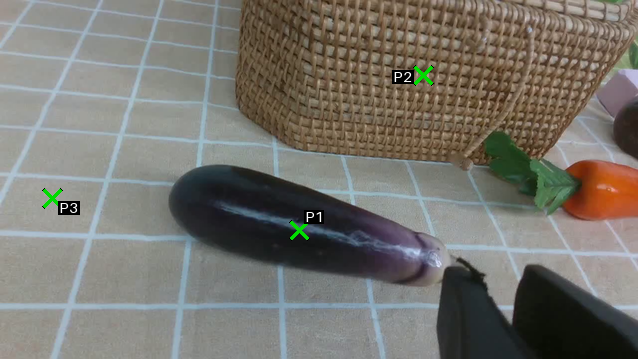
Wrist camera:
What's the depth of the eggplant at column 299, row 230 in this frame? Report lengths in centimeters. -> 21.4 cm
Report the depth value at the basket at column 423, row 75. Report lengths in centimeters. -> 27.0 cm
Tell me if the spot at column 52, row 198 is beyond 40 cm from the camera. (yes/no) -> no
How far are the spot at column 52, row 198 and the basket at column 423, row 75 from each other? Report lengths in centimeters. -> 22.1 cm
